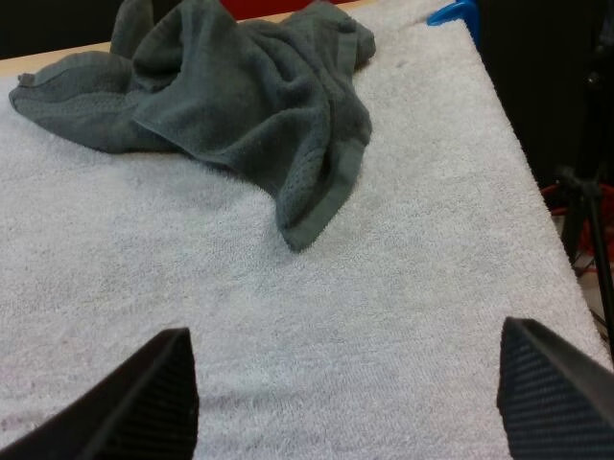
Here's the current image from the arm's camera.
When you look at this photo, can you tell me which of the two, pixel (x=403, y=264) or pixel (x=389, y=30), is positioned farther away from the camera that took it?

pixel (x=389, y=30)

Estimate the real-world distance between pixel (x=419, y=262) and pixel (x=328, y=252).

about 6.6 centimeters

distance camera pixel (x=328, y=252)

about 42.5 centimeters

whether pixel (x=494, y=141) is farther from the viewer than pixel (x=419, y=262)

yes

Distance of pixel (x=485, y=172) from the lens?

about 45.5 centimeters

